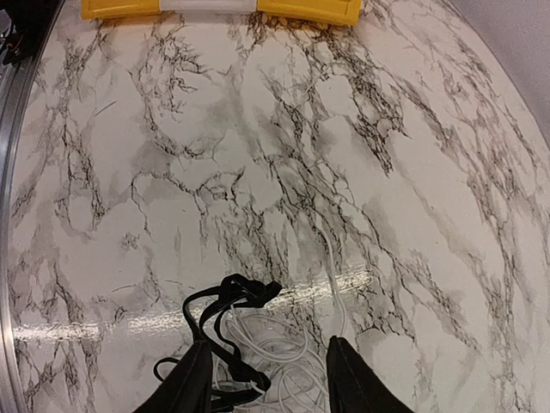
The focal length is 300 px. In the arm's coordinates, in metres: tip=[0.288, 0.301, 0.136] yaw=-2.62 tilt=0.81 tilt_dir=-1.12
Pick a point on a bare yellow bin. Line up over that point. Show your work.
Bare yellow bin: pixel (337, 12)
Spot straight below the gripper: (257, 331)
Gap right in the picture ≈ 0.091 m
Gap up in the picture ≈ 0.327 m
Picture right, in the arm's axes = (cos(yaw), sin(yaw)) = (cos(-2.62), sin(-2.62)) = (-0.867, -0.498)
Picture up, in the arm's axes = (-sin(yaw), cos(yaw)) = (0.498, -0.867)
Move = gap right · picture right + gap up · picture up = 0.091 · (-0.867, -0.498) + 0.327 · (0.498, -0.867) = (0.084, -0.329) m
Target = tip + move = (0.288, 0.301) + (0.084, -0.329) = (0.372, -0.028) m
Length of the move = √(0.084² + (-0.329)²) = 0.340 m
Lined up already (within 0.02 m)? 0.340 ≥ 0.02, so no
